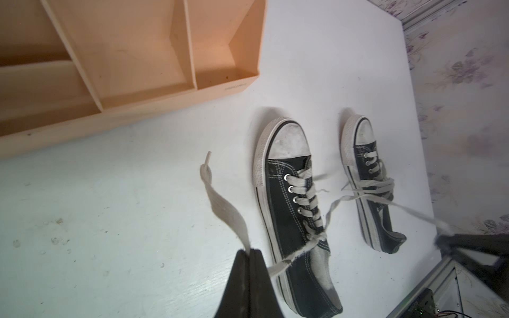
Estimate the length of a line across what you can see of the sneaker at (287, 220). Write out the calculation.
Actual size: about 7.2 cm
Edges: (265, 225), (320, 214)
Apparent size = sqrt((320 - 265)^2 + (225 - 214)^2) = 56 px
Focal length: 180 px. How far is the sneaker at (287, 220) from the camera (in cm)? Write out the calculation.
Distance = focal length * actual size / apparent size = 180 * 7.2 / 56 = 23.1 cm
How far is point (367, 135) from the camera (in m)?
0.330
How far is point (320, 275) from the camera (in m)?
0.238
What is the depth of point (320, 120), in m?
0.331
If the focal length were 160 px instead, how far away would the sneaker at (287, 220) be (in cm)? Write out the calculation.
Distance = focal length * actual size / apparent size = 160 * 7.2 / 56 = 20.6 cm
